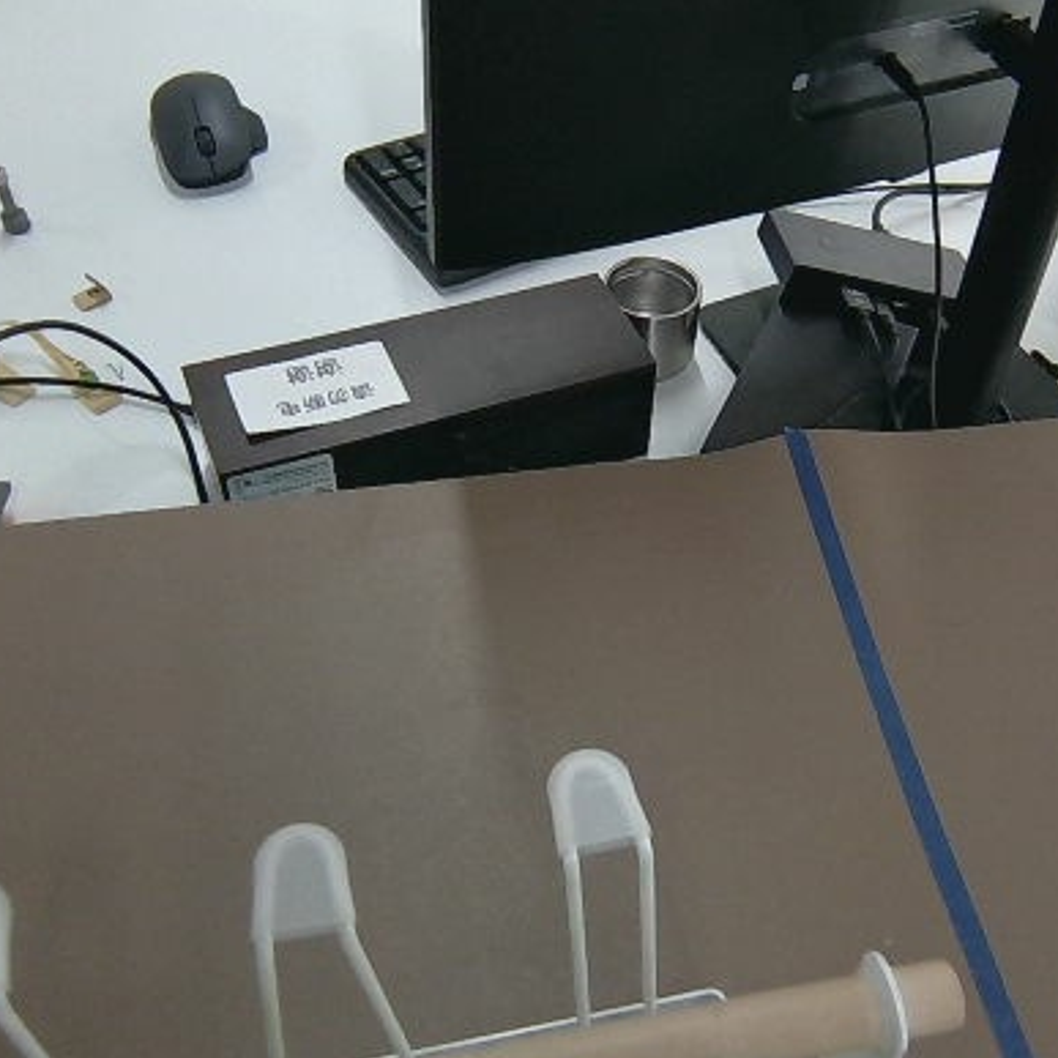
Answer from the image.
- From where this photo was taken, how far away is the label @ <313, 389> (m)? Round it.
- 0.63 m
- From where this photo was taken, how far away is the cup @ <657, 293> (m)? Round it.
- 0.74 m
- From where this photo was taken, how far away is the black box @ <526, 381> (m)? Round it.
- 0.64 m
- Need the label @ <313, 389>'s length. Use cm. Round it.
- 8 cm
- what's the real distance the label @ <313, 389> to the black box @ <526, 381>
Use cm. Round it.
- 11 cm
